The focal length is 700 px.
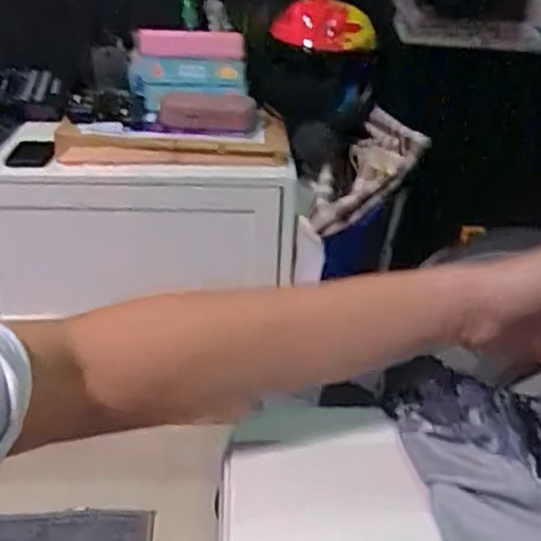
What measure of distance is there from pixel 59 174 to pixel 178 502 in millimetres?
660

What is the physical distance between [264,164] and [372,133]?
0.725 feet

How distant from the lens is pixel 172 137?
1.145 m

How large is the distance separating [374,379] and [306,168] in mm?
761

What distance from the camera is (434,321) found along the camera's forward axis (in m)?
0.449

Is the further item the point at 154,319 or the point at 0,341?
the point at 154,319

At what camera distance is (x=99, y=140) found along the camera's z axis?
1.147 metres

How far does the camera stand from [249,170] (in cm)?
115.7

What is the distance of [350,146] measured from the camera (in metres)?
1.287

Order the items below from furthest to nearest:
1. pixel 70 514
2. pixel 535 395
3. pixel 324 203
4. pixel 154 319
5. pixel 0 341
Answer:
pixel 70 514
pixel 324 203
pixel 535 395
pixel 154 319
pixel 0 341

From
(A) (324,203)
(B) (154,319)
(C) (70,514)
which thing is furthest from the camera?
(C) (70,514)

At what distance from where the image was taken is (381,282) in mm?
435

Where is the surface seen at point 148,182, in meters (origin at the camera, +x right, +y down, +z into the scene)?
(-0.201, -0.145, 1.161)

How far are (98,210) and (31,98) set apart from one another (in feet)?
1.085

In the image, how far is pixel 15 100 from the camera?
1.355 meters

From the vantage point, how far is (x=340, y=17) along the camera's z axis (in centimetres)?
126.7

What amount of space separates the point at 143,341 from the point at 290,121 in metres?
0.923

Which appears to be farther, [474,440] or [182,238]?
[182,238]

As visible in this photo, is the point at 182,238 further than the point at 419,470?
Yes

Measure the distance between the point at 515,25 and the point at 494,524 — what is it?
87.8 centimetres

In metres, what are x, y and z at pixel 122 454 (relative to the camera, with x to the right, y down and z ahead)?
(-0.300, 0.375, 1.412)

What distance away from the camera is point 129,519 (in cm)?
127.6

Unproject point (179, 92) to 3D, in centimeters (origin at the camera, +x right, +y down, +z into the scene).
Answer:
(-15.8, -31.1, 123.6)
